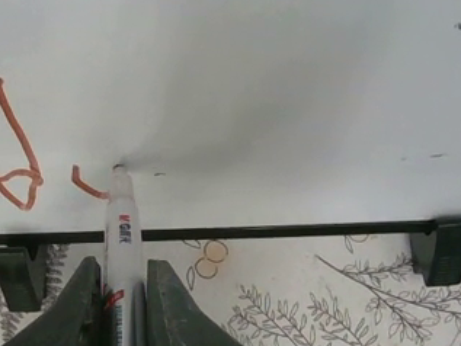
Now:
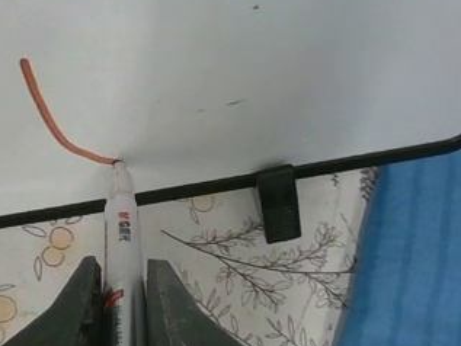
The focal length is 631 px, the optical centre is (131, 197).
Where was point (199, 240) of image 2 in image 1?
[352, 269]
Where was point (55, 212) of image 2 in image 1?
[224, 232]
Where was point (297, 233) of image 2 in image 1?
[459, 278]
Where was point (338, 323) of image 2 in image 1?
out of view
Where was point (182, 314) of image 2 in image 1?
on the gripper
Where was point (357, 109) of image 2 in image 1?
out of view
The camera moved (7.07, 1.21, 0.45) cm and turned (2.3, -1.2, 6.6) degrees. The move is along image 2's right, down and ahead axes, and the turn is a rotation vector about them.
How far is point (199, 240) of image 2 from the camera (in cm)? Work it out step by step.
Same point in image 1: (352, 269)
Lens distortion: small
Corrected for the turn = (352, 269) rotated by (-2.3, 1.2, -6.6) degrees = (376, 268)
Shift in x = 376 - 199 = 177 px
Pixels from centre = 376 - 131 = 245 px
Depth = (focal length * move right - pixels from centre * move ahead) / shift = (631 * 7.07 - 245 * 0.45) / 177 = (4461.17 - 110.25) / 177 = 4350.92 / 177 = 24.6 cm
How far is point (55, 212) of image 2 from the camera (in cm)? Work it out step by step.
Same point in image 1: (224, 232)
Lens distortion: small
Corrected for the turn = (224, 232) rotated by (-2.3, 1.2, -6.6) degrees = (243, 246)
Shift in x = 243 - 55 = 188 px
Pixels from centre = 243 - 131 = 112 px
Depth = (focal length * move right - pixels from centre * move ahead) / shift = (631 * 7.07 - 112 * 0.45) / 188 = (4461.17 - 50.4) / 188 = 4410.77 / 188 = 23.5 cm
